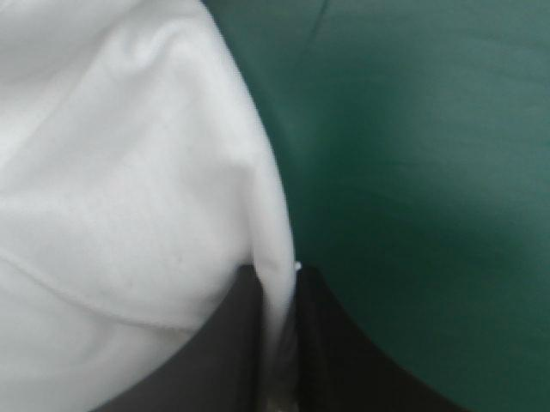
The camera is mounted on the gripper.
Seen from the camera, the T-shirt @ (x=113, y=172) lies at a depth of 11.4 centimetres.
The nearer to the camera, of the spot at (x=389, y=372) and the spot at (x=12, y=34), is the spot at (x=389, y=372).
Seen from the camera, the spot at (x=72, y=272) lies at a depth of 12.3 centimetres.
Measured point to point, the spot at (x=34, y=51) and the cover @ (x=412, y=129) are 9.8 centimetres apart.
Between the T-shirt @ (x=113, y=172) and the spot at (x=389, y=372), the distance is 8.3 centimetres.
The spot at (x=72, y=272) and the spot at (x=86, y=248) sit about 0.9 centimetres from each other.
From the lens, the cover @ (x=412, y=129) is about 10.5 centimetres away.
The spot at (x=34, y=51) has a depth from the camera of 11.0 centimetres.
